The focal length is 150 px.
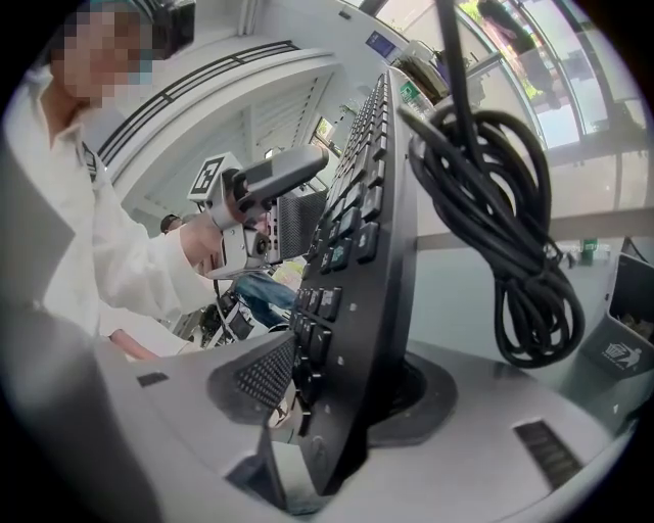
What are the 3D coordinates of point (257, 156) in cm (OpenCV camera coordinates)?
(-165.0, -229.7, 300.8)

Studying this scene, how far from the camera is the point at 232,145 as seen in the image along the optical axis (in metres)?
2.207

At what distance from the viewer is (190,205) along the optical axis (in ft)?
7.689

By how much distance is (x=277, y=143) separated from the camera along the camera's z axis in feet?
11.382

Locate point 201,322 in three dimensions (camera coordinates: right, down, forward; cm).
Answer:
(-135.6, 70.9, 130.0)

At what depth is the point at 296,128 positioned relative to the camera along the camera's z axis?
11.753 ft

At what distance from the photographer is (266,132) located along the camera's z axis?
2705 mm

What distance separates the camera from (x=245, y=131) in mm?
2079

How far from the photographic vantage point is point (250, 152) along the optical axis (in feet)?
8.646

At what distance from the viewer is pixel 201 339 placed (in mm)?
1321

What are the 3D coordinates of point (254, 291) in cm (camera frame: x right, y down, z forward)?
(-50.7, 24.5, 98.8)

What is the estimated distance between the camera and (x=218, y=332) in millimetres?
1259
